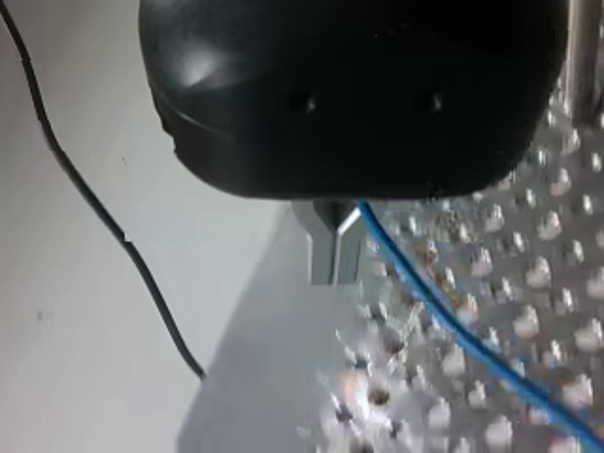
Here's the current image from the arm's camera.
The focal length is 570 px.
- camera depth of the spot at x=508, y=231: 225mm.
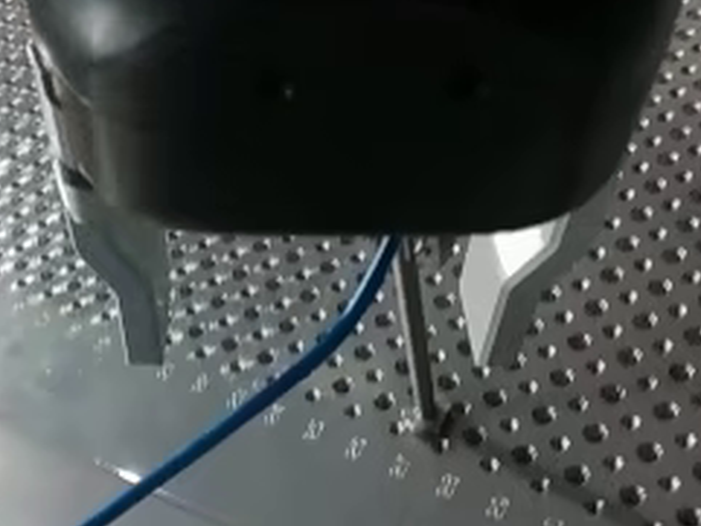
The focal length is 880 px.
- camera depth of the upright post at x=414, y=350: 327mm.
